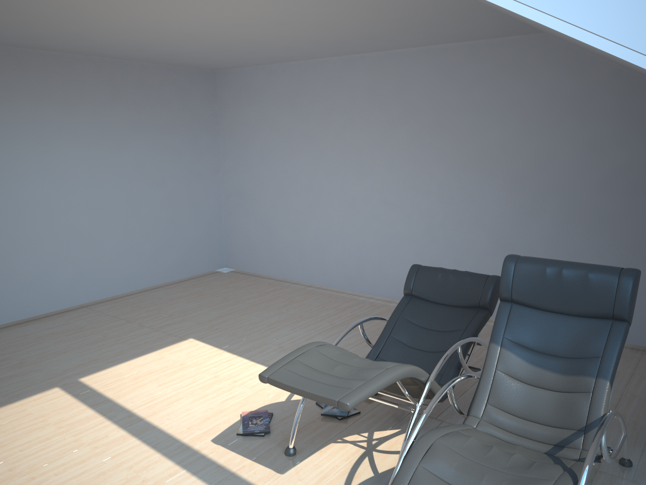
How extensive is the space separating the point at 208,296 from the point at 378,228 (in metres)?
2.33

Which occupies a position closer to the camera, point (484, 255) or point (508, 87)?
point (508, 87)

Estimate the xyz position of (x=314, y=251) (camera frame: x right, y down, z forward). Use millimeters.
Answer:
(-113, 113, 7432)

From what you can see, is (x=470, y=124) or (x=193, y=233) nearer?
(x=470, y=124)

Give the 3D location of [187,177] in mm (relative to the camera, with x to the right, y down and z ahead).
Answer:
(-1887, -911, 7802)

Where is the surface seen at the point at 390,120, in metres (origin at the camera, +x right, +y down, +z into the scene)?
(0.78, -1.41, 6.44)

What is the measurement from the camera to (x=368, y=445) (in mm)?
3663

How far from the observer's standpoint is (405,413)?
408 centimetres

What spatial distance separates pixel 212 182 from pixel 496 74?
14.1 feet

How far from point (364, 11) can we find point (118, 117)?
12.5ft

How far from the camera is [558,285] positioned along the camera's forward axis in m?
3.25

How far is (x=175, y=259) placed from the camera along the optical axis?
7.79m

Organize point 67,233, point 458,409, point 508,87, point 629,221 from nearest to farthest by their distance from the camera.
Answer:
point 458,409
point 629,221
point 508,87
point 67,233

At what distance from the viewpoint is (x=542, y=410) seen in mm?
3051

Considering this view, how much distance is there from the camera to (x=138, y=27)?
16.0 ft

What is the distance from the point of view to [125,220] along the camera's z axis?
7085 mm

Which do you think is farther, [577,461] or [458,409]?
[458,409]

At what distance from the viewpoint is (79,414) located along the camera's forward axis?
411 cm

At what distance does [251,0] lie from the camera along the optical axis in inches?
155

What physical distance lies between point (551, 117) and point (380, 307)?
9.11ft

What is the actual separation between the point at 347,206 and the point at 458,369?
3526 millimetres

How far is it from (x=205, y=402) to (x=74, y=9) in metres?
3.11

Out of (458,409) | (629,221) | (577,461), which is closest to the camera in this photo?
(577,461)
